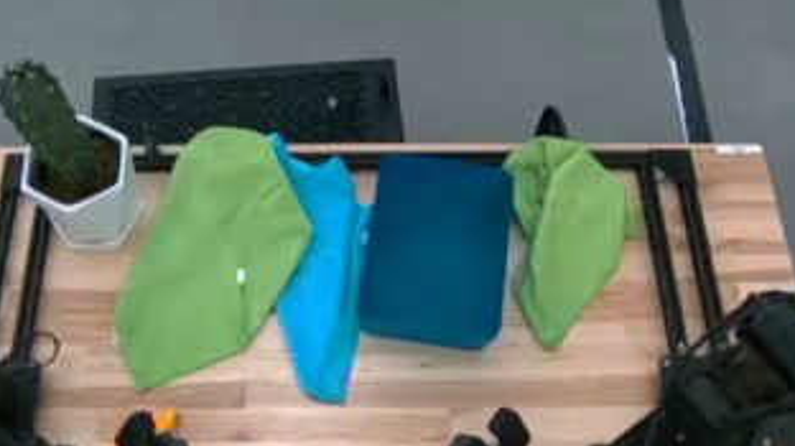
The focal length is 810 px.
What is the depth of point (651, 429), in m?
0.717
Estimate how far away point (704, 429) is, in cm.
67.3
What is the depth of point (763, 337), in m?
0.668
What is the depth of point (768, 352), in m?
0.668
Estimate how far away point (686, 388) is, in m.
0.680
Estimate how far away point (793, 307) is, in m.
0.666
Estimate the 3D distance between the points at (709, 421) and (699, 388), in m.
0.028
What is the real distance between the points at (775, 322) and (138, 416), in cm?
65.2
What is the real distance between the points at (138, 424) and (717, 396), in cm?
59.8
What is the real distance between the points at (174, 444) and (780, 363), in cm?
57.7
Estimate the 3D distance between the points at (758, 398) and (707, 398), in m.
0.246
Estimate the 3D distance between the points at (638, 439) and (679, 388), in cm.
7.1
